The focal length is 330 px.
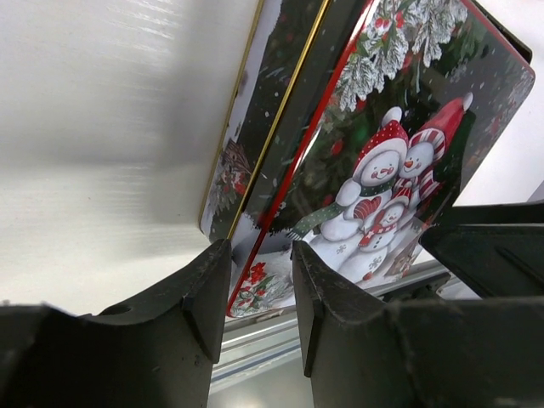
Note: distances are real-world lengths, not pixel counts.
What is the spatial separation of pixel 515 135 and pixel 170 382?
0.49 meters

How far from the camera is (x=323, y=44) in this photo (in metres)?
0.12

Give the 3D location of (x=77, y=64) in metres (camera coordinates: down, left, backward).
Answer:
(-0.056, 0.076, -0.127)

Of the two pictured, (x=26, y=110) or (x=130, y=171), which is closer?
(x=26, y=110)

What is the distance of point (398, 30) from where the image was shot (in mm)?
117

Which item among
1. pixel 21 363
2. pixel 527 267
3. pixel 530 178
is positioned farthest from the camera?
pixel 530 178

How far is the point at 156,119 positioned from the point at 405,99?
0.11 metres

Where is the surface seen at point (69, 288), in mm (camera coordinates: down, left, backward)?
(45, 115, -184)

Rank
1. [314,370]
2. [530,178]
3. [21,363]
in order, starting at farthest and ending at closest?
[530,178] > [314,370] > [21,363]

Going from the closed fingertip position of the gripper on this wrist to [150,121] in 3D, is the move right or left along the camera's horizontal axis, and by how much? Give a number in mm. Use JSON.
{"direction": "left", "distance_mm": 53}

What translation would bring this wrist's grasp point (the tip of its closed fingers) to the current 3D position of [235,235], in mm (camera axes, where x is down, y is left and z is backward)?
(-3, 13, -13)

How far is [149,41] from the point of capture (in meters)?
0.14

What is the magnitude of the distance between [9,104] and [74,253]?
81 mm

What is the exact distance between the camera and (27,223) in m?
0.15

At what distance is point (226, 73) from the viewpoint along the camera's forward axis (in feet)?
0.53

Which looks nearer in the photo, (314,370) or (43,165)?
(314,370)

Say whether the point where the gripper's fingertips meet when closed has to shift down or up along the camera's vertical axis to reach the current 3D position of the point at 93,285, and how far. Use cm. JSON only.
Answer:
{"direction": "down", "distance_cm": 2.8}

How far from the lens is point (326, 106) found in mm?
121

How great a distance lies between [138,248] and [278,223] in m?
0.10

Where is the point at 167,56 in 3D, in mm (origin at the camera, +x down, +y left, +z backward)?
(-66, 47, -143)

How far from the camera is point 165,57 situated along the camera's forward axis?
0.14 m

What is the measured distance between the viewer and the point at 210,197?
0.19m

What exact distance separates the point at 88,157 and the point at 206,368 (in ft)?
0.34

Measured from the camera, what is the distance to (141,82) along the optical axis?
0.471 ft

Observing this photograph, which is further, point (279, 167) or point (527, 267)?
point (527, 267)

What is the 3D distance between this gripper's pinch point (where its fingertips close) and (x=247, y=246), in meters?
0.007

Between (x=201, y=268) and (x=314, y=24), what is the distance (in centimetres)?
9.6
